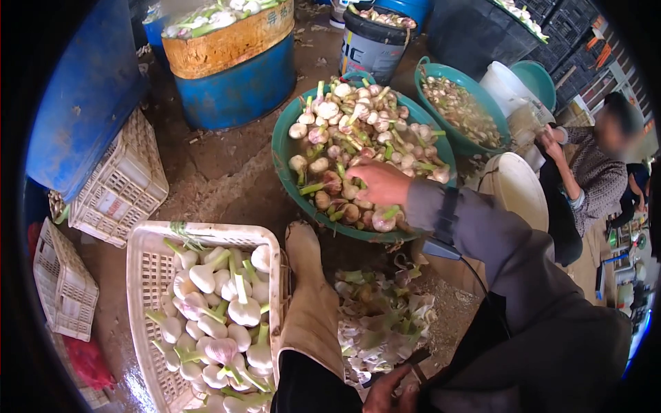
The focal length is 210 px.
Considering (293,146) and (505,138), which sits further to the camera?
(505,138)

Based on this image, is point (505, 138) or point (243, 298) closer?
point (243, 298)

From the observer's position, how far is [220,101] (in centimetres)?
50.2

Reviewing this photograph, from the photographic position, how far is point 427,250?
320 millimetres

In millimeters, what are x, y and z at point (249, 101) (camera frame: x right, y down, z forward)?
(-325, -371, 600)

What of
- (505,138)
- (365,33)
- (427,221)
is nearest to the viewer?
(427,221)

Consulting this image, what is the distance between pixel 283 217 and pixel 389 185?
37.9 cm

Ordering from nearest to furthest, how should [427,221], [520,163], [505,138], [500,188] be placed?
[427,221] → [500,188] → [520,163] → [505,138]

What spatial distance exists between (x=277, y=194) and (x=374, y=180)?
37.5 cm

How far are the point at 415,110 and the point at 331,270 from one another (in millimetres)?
591

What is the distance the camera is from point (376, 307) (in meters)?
0.455

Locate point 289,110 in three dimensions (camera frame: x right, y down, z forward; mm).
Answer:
(-158, -284, 544)

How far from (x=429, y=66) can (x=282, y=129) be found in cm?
73.9

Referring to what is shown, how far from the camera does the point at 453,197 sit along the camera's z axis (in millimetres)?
285

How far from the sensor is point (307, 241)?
1.666ft

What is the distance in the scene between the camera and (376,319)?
42.6cm

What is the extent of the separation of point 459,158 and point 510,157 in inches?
13.12

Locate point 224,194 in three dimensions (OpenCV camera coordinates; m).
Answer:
(-0.379, -0.047, 0.588)

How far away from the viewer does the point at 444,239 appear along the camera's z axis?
0.298 meters

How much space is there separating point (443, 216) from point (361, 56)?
727 mm

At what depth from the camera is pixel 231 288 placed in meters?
0.327

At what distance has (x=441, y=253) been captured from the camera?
1.010ft

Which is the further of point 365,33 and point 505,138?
point 505,138
